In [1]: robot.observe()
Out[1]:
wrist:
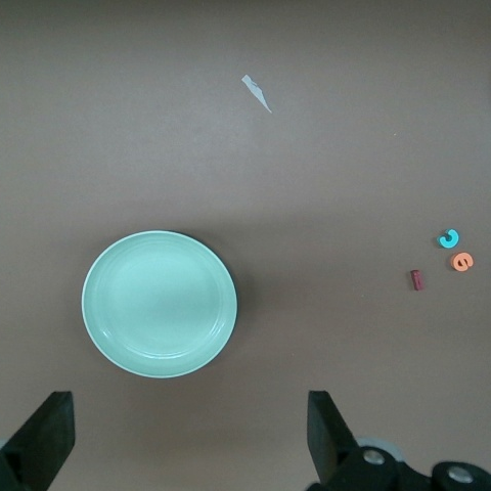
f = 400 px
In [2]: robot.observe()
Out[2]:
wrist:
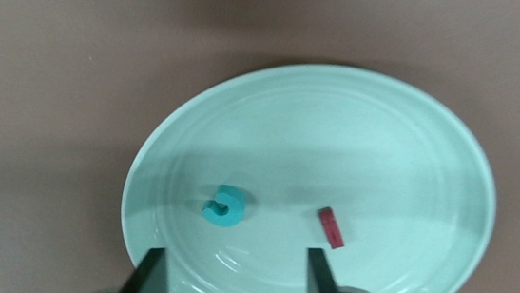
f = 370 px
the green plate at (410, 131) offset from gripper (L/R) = Right: 8.7 cm
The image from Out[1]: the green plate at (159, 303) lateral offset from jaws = Left: 6.7 cm
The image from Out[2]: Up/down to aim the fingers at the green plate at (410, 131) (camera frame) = Up
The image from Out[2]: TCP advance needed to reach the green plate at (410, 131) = 2.8 cm
